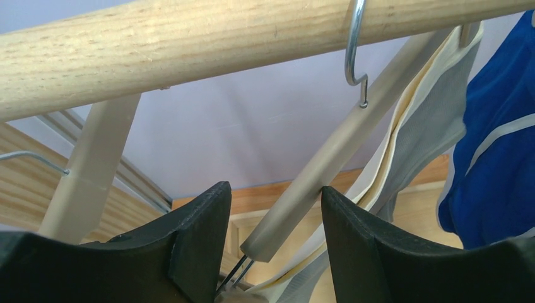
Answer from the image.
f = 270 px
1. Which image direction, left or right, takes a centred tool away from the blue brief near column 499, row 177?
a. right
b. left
b.
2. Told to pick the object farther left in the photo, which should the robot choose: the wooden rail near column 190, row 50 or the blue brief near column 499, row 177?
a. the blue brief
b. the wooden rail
b.
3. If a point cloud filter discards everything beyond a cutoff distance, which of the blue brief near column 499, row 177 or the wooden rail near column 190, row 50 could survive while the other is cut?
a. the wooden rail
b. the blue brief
a.
